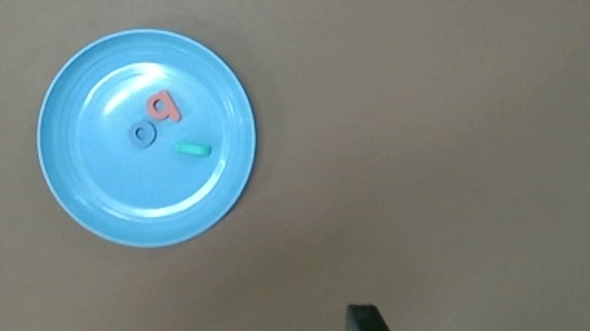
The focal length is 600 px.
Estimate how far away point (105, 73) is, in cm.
55.4
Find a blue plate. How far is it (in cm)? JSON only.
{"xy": [145, 125], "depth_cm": 55.4}
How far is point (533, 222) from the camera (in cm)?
55.5
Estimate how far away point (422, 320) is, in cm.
55.9
